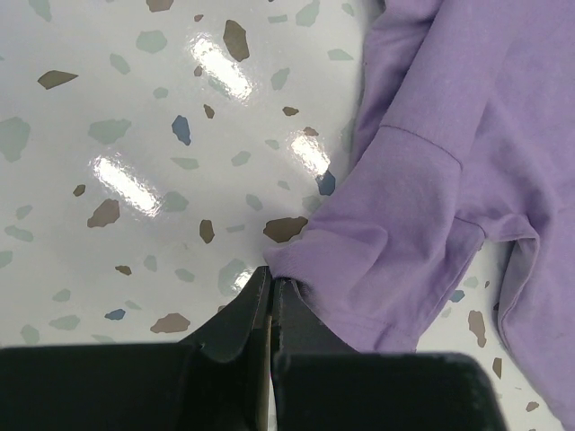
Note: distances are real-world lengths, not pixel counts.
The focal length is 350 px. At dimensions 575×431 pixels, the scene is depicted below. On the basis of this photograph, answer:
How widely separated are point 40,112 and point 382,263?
196mm

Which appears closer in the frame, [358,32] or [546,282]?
[358,32]

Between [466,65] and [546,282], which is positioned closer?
[466,65]

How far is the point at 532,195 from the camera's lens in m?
0.224

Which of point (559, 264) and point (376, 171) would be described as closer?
point (376, 171)

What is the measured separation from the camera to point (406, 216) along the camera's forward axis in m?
0.188

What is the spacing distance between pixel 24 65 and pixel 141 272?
12.0cm

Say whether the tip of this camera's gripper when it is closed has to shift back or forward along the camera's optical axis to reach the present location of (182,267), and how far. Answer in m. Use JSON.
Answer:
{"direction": "forward", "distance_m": 0.055}

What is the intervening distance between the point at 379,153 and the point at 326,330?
127 mm

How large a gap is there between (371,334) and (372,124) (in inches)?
5.03

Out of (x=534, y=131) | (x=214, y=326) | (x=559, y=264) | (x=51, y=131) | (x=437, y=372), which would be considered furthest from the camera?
(x=559, y=264)

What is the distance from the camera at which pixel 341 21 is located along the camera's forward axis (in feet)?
0.636

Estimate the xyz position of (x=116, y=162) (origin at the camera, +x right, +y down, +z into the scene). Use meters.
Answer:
(-0.095, -0.030, 0.187)

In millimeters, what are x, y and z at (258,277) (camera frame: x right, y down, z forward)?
(-13, 22, 129)

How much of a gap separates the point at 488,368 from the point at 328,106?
8.64 inches

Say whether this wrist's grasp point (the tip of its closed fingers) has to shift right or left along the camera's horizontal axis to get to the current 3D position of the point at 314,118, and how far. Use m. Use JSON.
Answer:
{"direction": "right", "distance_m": 0.020}

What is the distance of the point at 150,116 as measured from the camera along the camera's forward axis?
0.610 ft

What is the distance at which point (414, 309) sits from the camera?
223 millimetres

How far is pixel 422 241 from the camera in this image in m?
0.190

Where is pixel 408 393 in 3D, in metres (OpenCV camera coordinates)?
(0.010, 0.016, 0.031)

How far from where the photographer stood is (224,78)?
189 mm

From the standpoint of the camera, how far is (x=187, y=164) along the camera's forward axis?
194 mm

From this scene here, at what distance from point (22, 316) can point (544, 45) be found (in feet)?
1.130

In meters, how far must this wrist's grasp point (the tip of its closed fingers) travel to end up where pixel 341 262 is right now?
0.036

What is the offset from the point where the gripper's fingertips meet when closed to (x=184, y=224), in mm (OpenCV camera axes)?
(-54, -21, 51)

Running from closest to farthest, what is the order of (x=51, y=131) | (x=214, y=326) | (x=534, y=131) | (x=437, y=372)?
(x=437, y=372) < (x=214, y=326) < (x=51, y=131) < (x=534, y=131)

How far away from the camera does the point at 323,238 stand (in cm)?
17.6
